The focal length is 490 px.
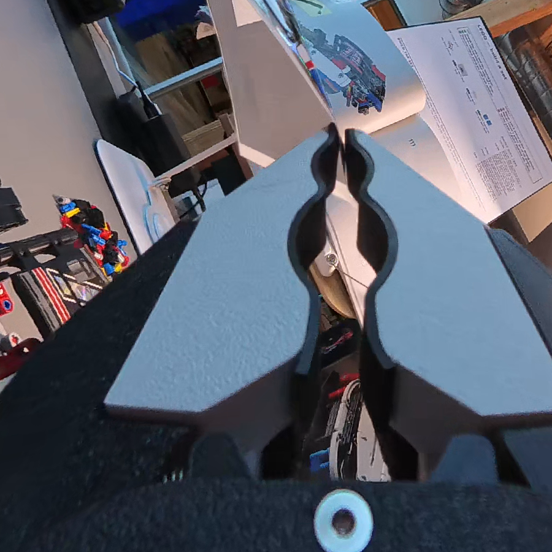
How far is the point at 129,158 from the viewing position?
583 millimetres

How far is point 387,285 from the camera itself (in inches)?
3.25

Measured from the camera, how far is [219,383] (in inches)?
2.87

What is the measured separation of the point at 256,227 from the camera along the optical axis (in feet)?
0.316

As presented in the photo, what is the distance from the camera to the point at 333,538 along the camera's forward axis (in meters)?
0.057
